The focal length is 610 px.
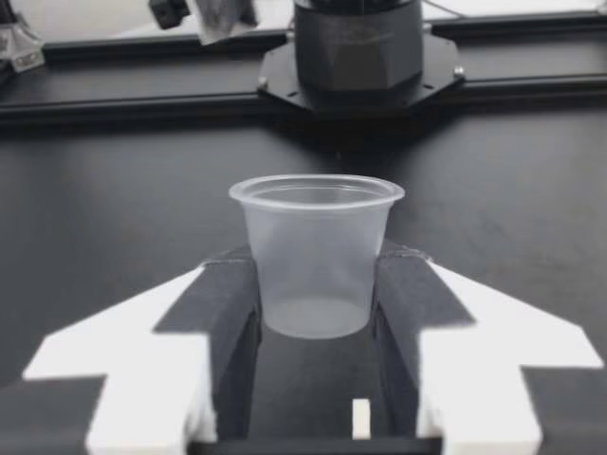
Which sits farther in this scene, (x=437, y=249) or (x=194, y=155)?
(x=194, y=155)

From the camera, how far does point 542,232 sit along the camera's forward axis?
15.85 inches

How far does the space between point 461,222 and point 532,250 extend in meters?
0.052

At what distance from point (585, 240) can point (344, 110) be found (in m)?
0.229

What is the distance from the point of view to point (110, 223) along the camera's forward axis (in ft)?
1.494

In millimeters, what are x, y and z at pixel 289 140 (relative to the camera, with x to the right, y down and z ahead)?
(-29, -73, 531)

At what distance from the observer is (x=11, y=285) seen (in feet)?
1.347

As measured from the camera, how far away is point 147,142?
1.806 ft

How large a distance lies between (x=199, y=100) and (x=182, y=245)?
20.3 centimetres

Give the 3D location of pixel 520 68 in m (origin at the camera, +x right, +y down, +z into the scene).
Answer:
(0.197, -0.156, 0.603)

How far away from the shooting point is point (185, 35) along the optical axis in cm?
72.2

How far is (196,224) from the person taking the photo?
445 mm

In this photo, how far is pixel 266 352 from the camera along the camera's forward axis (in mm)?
345

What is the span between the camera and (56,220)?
466 millimetres

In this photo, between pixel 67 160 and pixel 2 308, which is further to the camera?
pixel 67 160

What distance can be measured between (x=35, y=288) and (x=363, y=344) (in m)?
0.226
